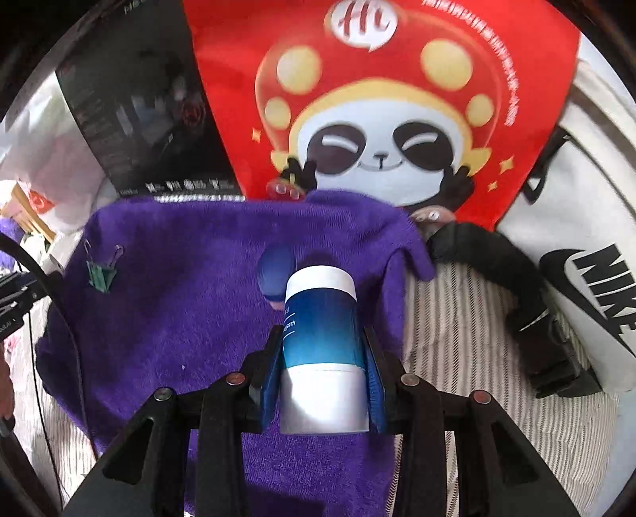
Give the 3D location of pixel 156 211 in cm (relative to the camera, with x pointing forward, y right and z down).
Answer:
(17.9, -15.1, -5.3)

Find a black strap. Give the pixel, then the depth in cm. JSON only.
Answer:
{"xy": [517, 286], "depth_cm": 14.7}

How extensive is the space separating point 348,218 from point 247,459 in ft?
0.55

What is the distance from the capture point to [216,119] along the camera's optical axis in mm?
137

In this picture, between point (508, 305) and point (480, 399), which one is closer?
point (480, 399)

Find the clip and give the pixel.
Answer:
(101, 270)

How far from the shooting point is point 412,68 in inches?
3.43

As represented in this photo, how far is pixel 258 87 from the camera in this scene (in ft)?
0.37

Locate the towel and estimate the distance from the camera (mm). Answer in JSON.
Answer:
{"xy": [179, 286], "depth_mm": 171}

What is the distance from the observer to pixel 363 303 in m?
0.16

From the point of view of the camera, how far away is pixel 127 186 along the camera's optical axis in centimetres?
22.0

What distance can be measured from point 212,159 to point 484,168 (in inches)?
8.53

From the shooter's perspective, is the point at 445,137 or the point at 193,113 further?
the point at 193,113

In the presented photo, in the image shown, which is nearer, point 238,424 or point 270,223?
point 238,424

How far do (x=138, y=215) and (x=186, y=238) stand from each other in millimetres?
66

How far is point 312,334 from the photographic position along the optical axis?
3.67 inches

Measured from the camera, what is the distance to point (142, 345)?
0.15 metres

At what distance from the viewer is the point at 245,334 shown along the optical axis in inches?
5.99

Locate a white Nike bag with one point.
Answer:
[588,238]

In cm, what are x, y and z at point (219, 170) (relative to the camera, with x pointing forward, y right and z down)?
(19.6, -9.5, -9.1)

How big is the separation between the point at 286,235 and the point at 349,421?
12.7cm
